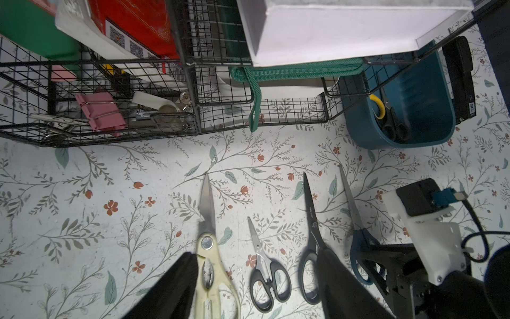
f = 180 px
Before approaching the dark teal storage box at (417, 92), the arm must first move 30.6 cm right and 4.2 cm up.
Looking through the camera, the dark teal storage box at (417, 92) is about 33.6 cm away.
